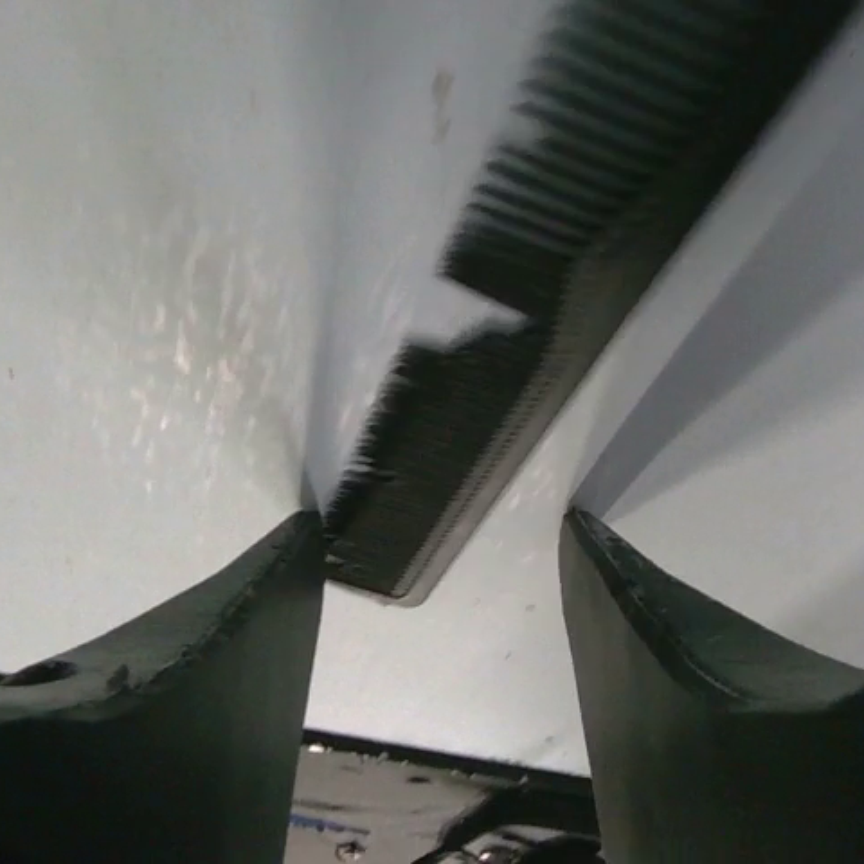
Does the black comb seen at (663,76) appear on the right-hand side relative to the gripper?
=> yes
